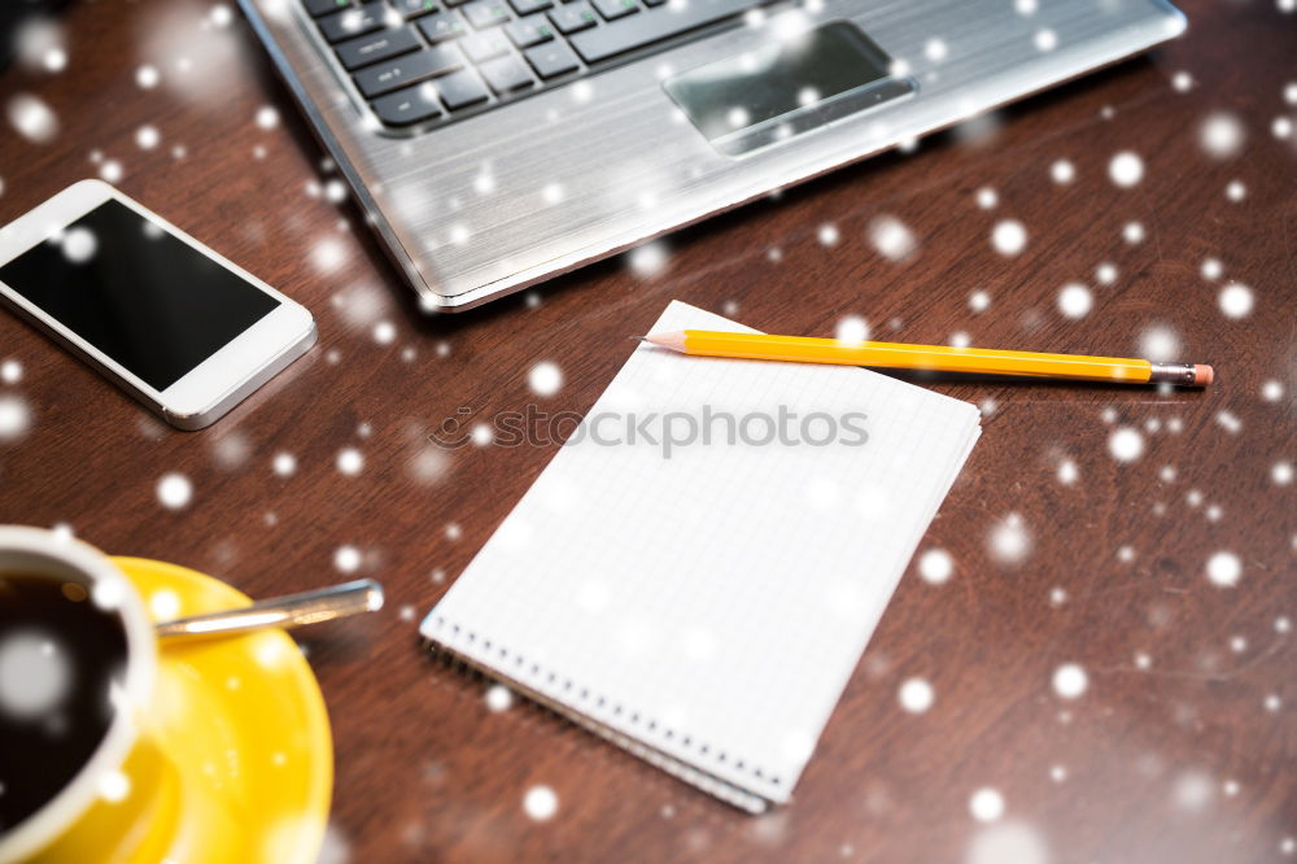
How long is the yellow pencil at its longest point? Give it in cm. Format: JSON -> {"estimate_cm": 18.8}
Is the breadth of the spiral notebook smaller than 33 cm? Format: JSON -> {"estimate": true}
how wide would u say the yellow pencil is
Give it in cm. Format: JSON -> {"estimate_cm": 0.8}
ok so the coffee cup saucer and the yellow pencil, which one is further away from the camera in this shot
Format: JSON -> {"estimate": "yellow pencil"}
